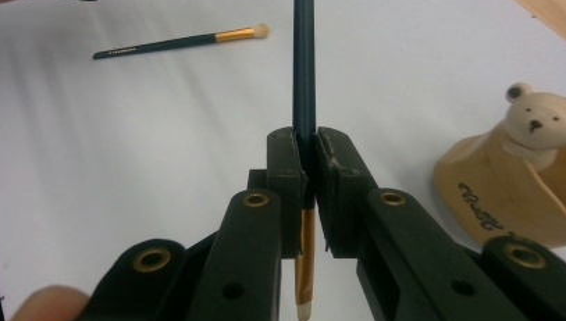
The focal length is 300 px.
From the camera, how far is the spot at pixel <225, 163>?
9.0 in

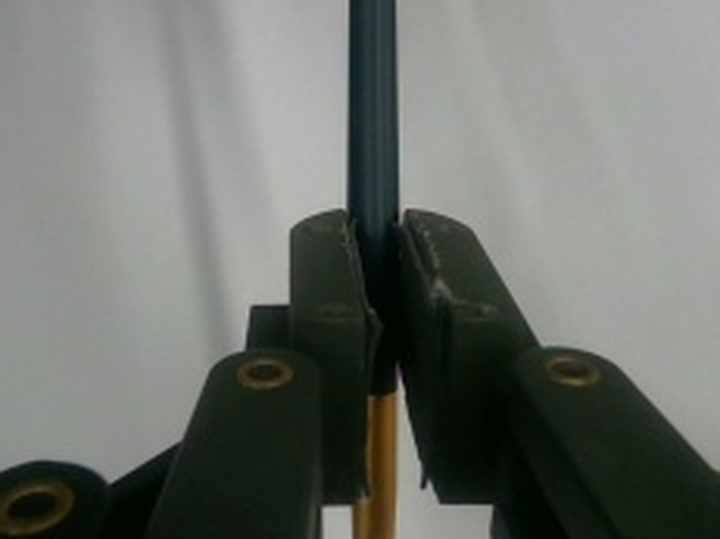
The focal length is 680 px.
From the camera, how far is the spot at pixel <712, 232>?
8.8 in

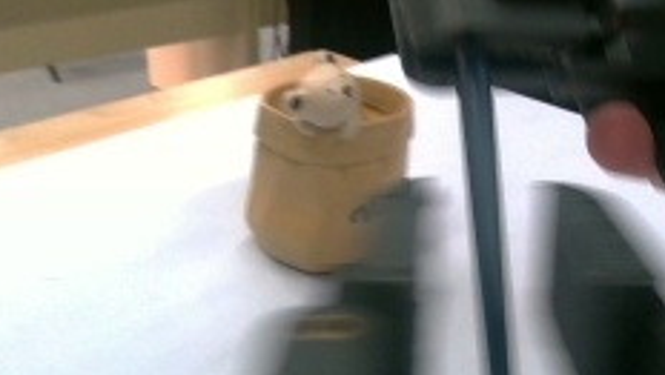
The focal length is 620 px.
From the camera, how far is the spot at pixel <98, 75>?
99.4 in

